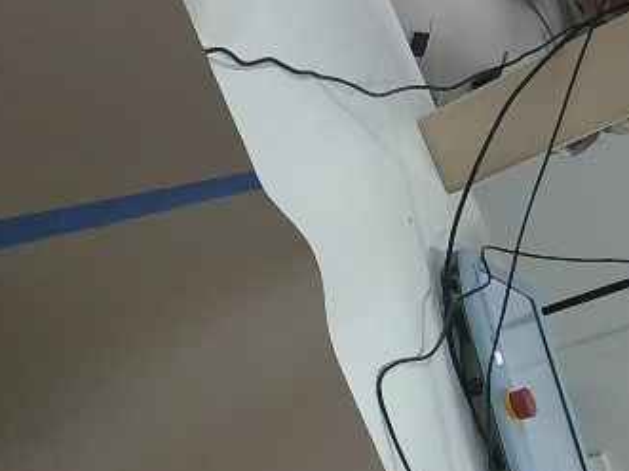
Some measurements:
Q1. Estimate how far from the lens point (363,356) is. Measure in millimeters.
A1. about 711 millimeters

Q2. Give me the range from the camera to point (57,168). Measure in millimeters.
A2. about 317 millimeters

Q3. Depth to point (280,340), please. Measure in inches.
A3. about 15.7 inches

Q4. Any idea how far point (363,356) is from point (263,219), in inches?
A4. about 12.1 inches

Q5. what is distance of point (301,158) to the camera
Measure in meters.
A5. about 0.754 meters

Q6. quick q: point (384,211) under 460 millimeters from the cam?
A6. no

